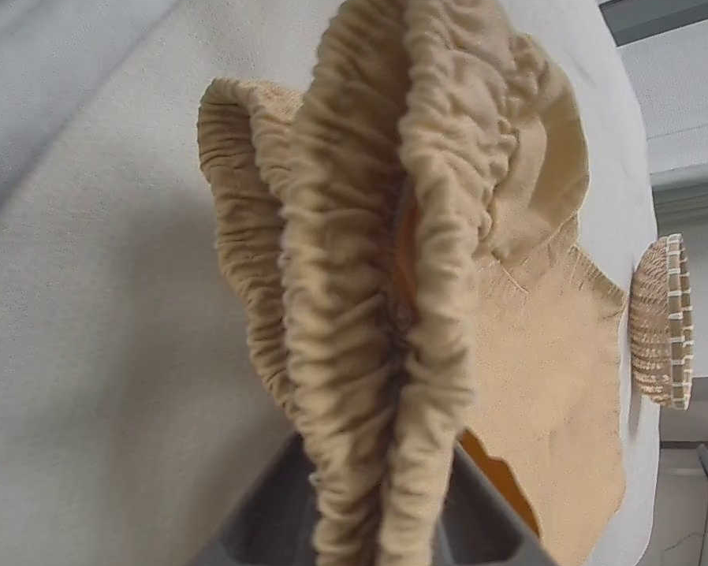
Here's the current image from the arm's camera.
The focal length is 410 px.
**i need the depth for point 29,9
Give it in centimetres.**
The camera is 6.0 cm from point 29,9.

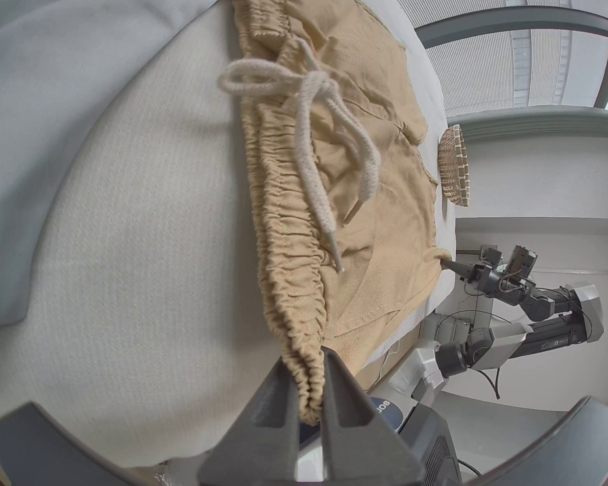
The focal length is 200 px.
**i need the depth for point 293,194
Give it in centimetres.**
The camera is 9.1 cm from point 293,194.

